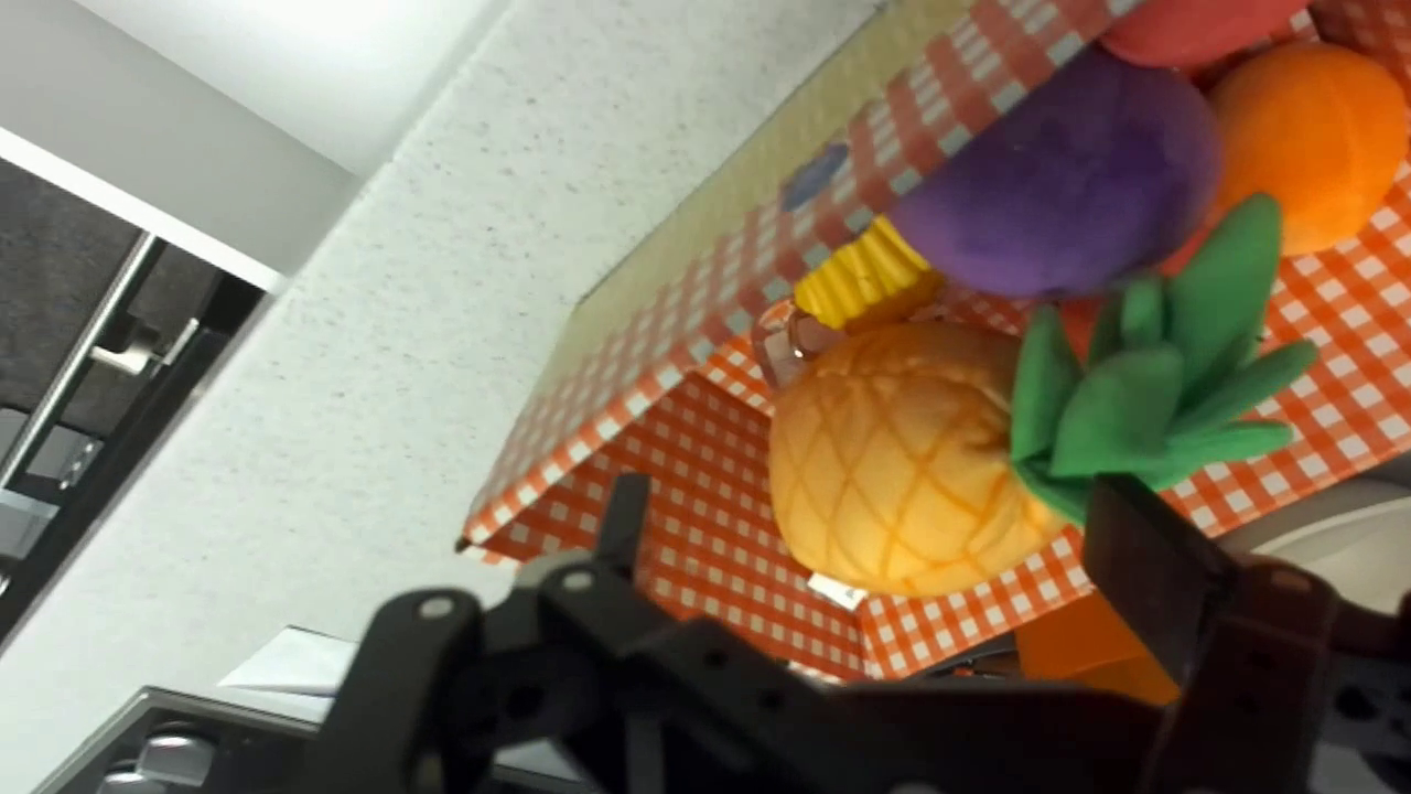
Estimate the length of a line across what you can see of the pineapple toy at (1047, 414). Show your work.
Actual span ≈ 13.3 cm
Endpoints: (774, 510), (1255, 342)
Span in pixels = √((1255 − 774)² + (510 − 342)²) = 509 px
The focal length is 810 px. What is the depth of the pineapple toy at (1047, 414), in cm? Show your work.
Distance = focal length × actual span / span in pixels = 810 × 13.3 / 509 = 21.2 cm
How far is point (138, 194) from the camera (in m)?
0.322
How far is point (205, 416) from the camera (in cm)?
31.2
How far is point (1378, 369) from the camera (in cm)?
22.9
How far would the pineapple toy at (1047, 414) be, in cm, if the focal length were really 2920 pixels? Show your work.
Distance = focal length × actual span / span in pixels = 2920 × 13.3 / 509 = 76.3 cm
